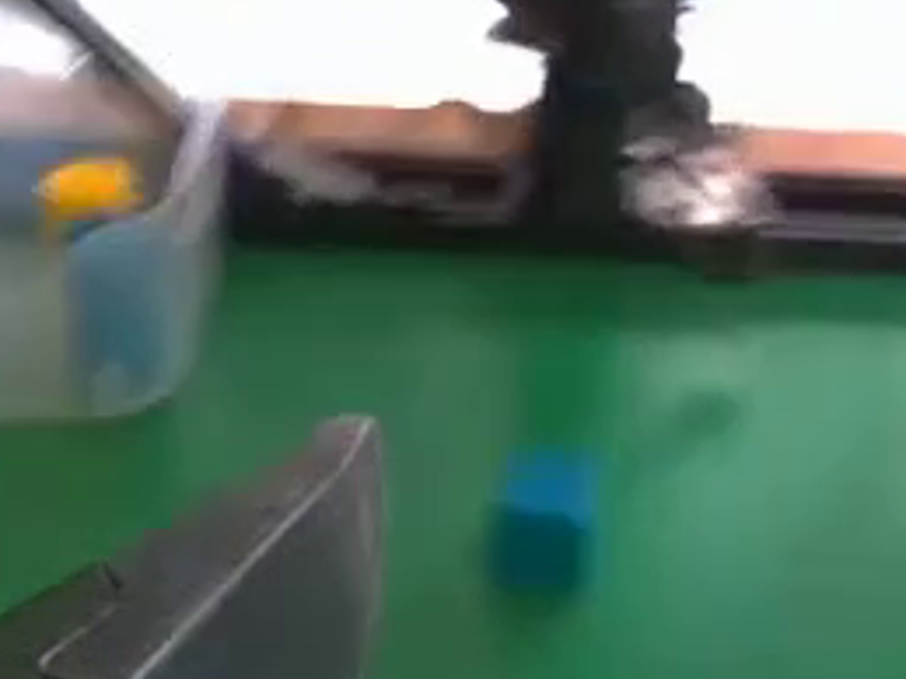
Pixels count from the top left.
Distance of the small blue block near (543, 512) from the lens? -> 33.7 cm
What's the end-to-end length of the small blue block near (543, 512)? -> 4.2 cm
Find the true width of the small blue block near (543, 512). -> 2.9 cm
